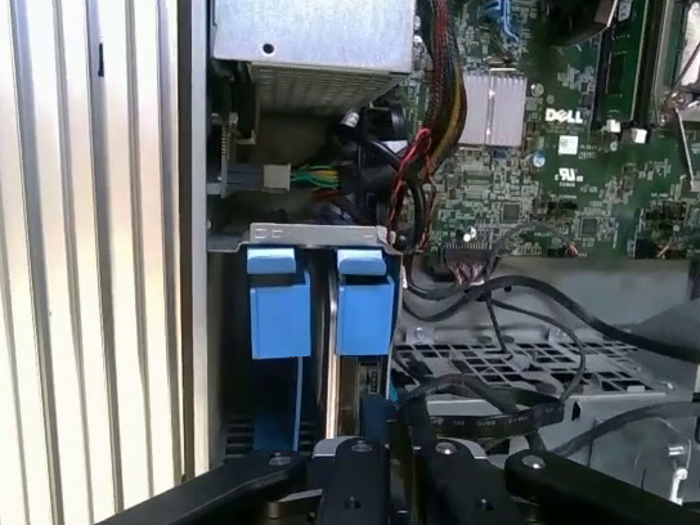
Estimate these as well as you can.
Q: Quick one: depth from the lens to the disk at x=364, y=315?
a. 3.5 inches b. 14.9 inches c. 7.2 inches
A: c.
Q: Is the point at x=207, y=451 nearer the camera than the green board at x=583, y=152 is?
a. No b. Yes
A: b.
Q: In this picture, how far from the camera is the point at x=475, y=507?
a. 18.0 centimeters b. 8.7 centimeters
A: b.
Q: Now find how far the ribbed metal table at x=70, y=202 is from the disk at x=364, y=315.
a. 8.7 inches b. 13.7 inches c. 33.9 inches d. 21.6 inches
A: a.
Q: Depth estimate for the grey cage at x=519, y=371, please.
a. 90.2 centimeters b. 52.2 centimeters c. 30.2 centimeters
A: c.
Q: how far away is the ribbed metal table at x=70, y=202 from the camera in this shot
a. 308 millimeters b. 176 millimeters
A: a.
